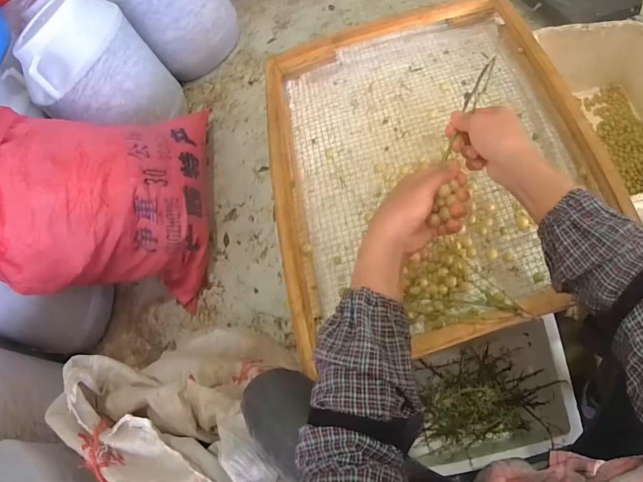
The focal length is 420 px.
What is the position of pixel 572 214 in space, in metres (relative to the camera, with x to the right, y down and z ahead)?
(0.219, -0.023, 0.324)

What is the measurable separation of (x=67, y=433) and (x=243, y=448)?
0.325 metres

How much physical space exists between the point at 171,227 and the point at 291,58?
47.9 centimetres

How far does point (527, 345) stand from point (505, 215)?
0.379 m

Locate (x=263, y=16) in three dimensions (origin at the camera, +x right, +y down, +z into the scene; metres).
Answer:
(-0.272, -0.884, 1.519)

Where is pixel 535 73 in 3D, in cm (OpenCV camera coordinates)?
(34.5, -28.4, 59.7)

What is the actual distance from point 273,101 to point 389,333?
48.8 cm

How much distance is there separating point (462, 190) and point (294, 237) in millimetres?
255

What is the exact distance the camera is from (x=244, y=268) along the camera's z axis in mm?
1122

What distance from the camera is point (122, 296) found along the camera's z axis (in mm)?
1250

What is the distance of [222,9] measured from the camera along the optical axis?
4.385 ft

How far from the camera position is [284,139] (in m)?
0.678

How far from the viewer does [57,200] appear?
2.553ft

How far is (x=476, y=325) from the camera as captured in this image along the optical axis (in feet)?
1.506

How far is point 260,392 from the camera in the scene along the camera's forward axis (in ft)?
1.478

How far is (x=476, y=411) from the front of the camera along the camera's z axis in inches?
26.03

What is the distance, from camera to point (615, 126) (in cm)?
85.6

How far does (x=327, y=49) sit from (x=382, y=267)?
52.0cm
